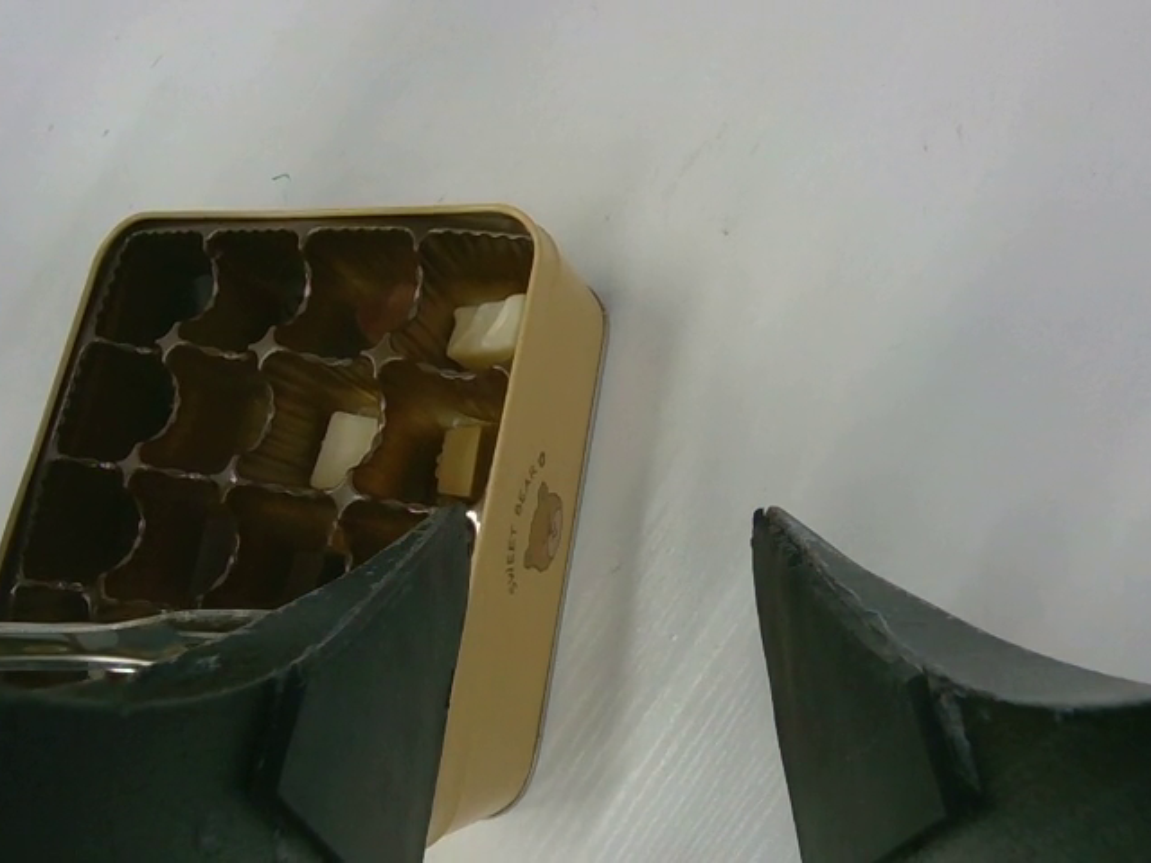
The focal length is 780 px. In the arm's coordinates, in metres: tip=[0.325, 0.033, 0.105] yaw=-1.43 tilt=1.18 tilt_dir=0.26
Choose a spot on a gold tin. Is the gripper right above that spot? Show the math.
Gold tin: at (358, 277)
Going straight down, the gripper lands at: (703, 571)
Error right in the picture ≈ -0.106 m
Error up in the picture ≈ 0.098 m
Picture right, in the arm's axes = (cos(yaw), sin(yaw)) = (cos(-1.43), sin(-1.43)) = (0.140, -0.990)
Picture up, in the arm's axes = (-sin(yaw), cos(yaw)) = (0.990, 0.140)
Move = error right × picture right + error up × picture up = -0.106 × (0.140, -0.990) + 0.098 × (0.990, 0.140) = (0.082, 0.119) m
New position = tip + move = (0.325, 0.033) + (0.082, 0.119) = (0.407, 0.152) m
Length of the move = √(0.082² + 0.119²) = 0.145 m
Lined up (within 0.02 m)? 0.145 ≥ 0.02, so no
